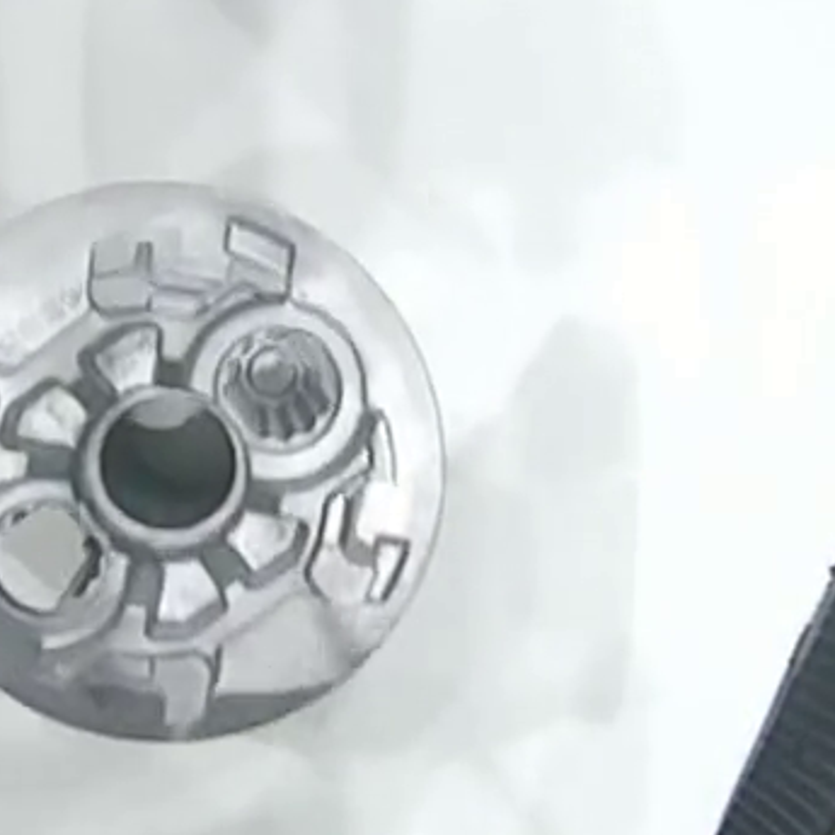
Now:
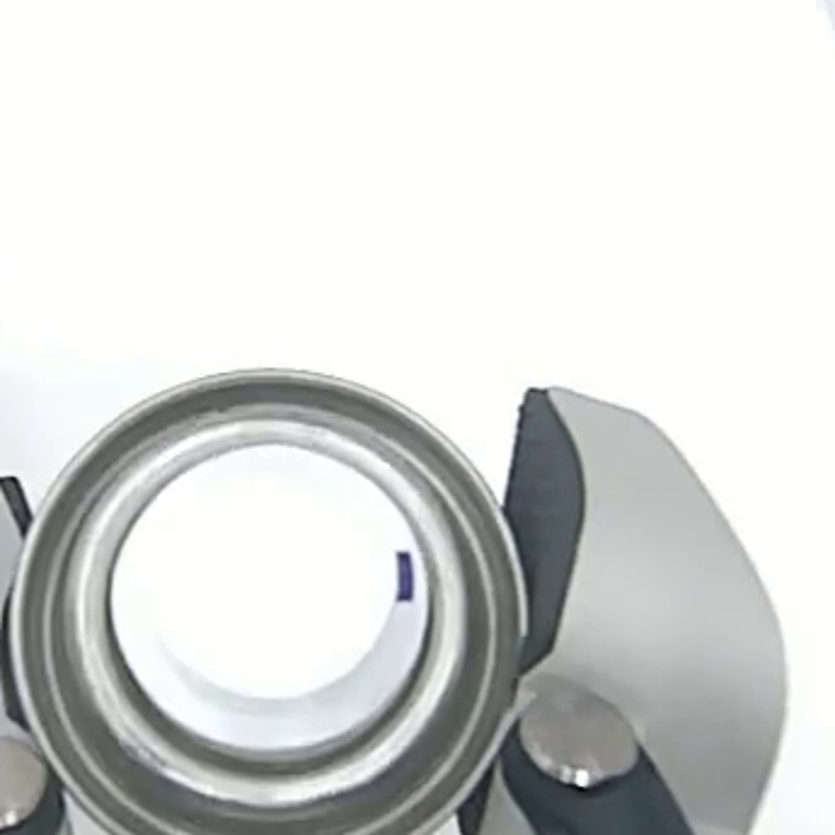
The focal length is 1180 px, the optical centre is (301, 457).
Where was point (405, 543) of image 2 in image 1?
moved
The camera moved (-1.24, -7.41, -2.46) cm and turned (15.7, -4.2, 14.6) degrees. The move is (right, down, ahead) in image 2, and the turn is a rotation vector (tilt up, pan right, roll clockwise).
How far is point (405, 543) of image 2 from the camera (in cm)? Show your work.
Match in image 1: it moved, so can't triangulate
Depth by eye ≈ 9.9 cm
